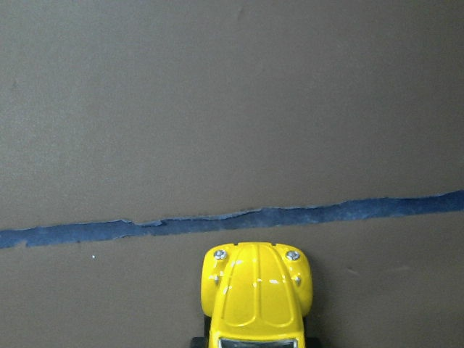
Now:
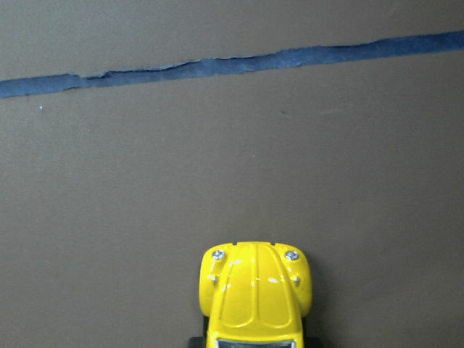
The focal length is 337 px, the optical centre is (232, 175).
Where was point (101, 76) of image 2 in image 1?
[157, 224]
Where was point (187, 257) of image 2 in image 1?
out of view
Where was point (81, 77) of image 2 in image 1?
[136, 224]
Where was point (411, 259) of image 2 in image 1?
out of view
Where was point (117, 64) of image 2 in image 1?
[173, 211]
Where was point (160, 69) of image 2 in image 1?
[219, 219]
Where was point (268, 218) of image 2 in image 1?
out of view
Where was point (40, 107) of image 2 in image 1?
[92, 256]
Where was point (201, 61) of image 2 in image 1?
[262, 211]
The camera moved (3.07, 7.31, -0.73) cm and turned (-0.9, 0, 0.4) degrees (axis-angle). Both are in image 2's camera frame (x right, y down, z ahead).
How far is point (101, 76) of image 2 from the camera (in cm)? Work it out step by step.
Match in image 1: (157, 224)
Lens distortion: small
Without the rotation = (157, 224) rotated by (0.9, 0, -0.4) degrees = (157, 219)
Shift in y = 219 − 76 = 143 px
Pixels from centre = 219 − 175 = 44 px
Depth = (focal length × move down − pixels from centre × move ahead) ÷ shift = (337 × 7.31 − 44 × (-0.73)) ÷ 143 = (2463.47 − (-32.12)) ÷ 143 = 2495.59 ÷ 143 = 17.5 cm
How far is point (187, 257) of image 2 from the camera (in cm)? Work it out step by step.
Match in image 1: out of view, so can't triangulate
Estimated depth ≈ 16.3 cm
